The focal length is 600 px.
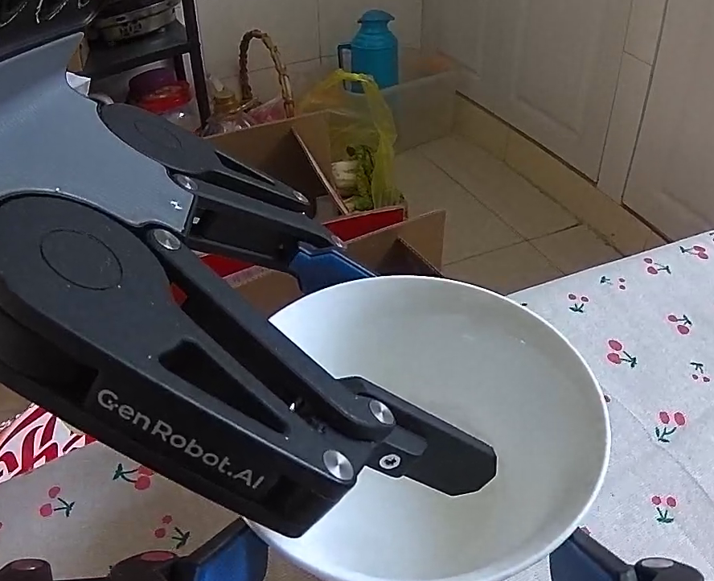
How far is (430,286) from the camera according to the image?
20.0 cm

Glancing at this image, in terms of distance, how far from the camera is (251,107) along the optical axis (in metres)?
1.184

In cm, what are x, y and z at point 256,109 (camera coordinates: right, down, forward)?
(-20.7, -37.6, 118.7)

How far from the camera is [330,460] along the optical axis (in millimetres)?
107

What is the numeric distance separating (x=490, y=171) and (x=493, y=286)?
44.3 cm

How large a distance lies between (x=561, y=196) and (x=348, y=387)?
52.46 inches

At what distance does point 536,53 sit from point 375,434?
1358 mm

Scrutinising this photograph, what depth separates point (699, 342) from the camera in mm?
252

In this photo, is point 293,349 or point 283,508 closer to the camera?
point 283,508

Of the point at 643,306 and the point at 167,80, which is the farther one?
the point at 167,80

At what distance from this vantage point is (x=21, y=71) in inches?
4.65

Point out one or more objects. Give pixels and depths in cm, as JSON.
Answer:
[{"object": "white bowl", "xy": [469, 403], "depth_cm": 18.3}]

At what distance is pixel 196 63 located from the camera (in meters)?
1.176

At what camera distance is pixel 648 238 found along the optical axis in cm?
113.0

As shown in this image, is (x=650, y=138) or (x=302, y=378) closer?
(x=302, y=378)

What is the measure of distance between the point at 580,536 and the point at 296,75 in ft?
5.374

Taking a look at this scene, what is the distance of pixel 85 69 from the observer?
112.5 centimetres

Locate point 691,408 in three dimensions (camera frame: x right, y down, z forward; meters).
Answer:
(0.142, 0.046, 0.223)
